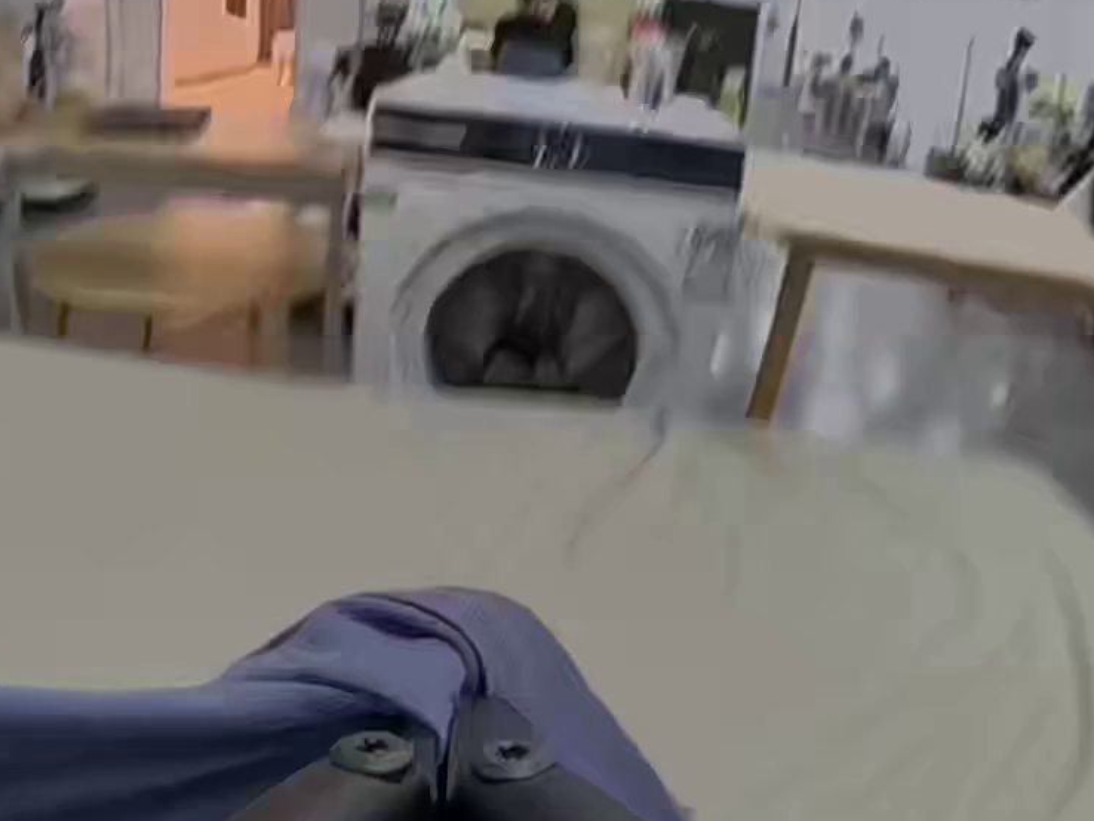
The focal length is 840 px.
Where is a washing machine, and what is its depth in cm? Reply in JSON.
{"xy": [549, 236], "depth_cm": 125.4}
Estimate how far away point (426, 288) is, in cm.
132.4
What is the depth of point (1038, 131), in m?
4.99
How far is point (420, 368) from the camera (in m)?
1.38
